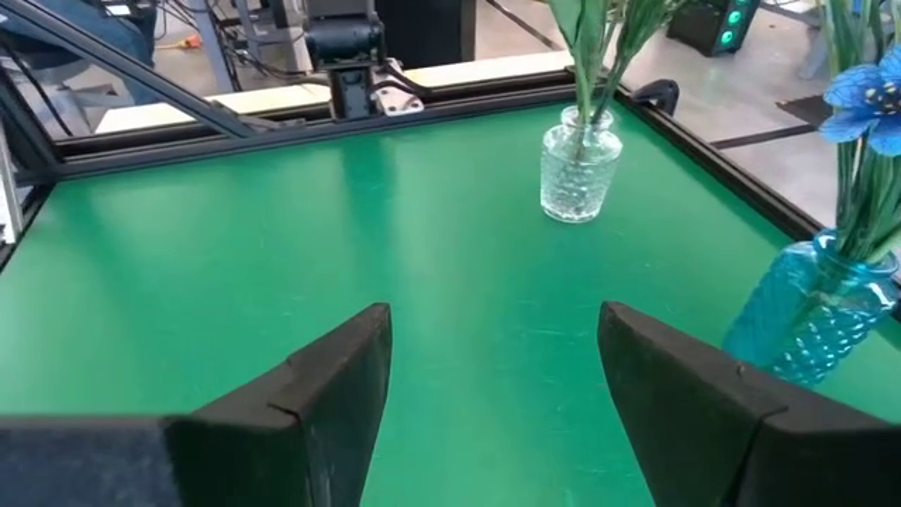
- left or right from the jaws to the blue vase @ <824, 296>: right
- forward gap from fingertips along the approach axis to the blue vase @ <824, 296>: 0.11 m
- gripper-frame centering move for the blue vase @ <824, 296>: 0.18 m to the right / 0.05 m down
